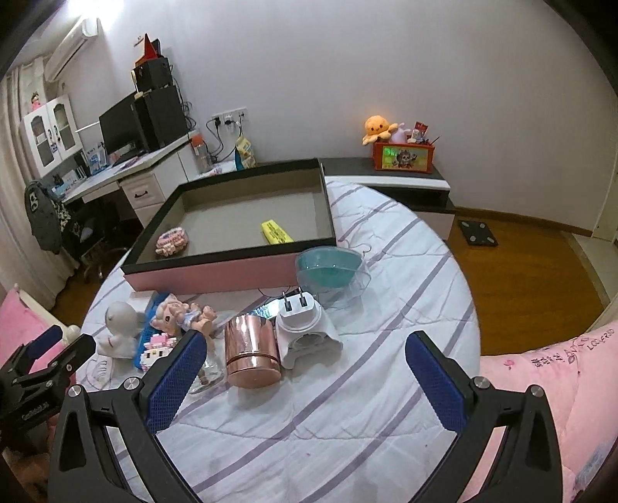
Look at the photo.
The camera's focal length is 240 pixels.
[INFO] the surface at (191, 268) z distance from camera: 247 millimetres
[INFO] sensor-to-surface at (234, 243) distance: 334 millimetres
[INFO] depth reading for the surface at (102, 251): 1509 millimetres
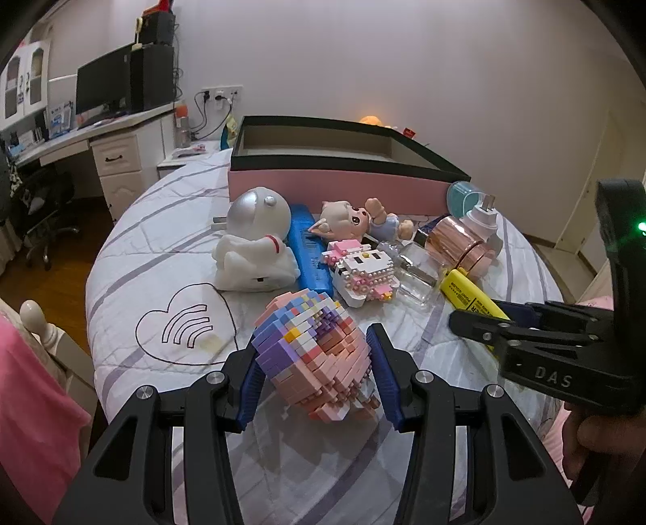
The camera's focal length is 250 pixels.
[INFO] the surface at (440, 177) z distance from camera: 248 millimetres
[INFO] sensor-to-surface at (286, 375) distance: 80 millimetres
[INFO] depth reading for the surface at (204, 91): 1074 millimetres
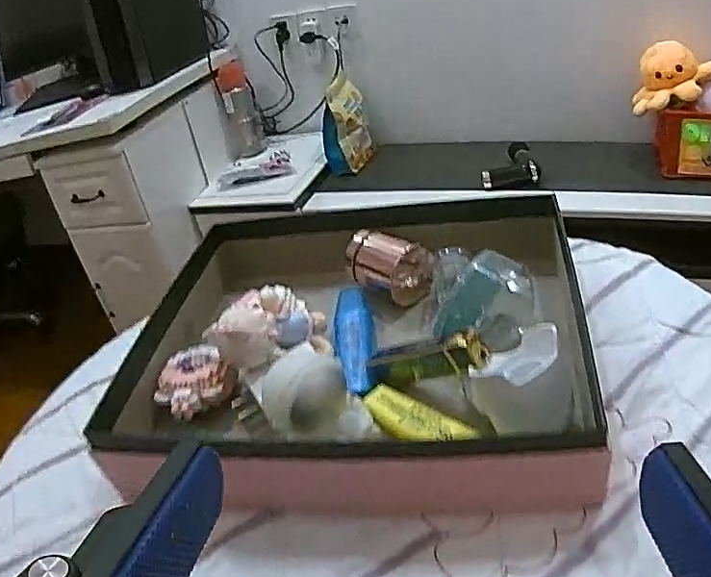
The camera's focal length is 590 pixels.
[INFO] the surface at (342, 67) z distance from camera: 1470 millimetres
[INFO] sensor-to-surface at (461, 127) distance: 1477 millimetres
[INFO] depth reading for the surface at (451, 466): 263 millimetres
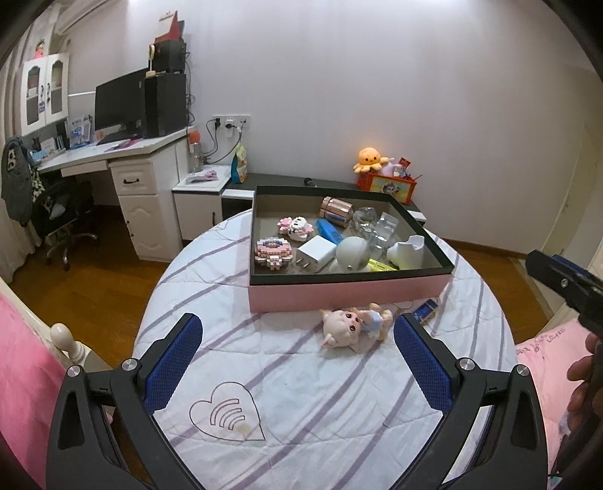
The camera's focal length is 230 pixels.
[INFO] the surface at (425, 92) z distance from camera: 1065 millimetres
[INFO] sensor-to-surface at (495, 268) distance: 1580 millimetres
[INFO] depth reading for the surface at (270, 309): 265 millimetres
